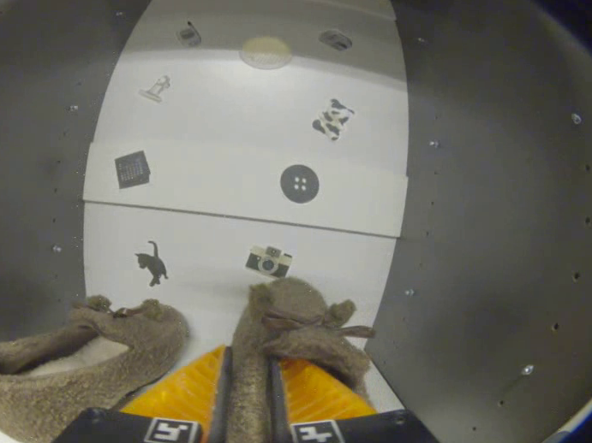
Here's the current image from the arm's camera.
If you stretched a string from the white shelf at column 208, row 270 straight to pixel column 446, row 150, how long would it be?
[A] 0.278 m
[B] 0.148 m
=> [A]
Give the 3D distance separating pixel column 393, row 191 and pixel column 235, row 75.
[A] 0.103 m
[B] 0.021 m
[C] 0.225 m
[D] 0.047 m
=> [C]
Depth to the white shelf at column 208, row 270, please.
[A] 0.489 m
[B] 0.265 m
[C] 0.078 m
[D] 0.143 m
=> [B]
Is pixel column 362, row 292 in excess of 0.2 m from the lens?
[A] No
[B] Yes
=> [B]
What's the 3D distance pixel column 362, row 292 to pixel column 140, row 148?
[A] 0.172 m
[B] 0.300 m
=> [B]
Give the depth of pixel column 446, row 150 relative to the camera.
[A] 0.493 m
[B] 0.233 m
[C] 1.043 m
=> [B]
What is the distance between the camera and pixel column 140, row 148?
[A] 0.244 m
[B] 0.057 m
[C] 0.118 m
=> [A]
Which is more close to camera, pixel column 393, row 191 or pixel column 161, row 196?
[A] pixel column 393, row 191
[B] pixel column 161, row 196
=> [B]
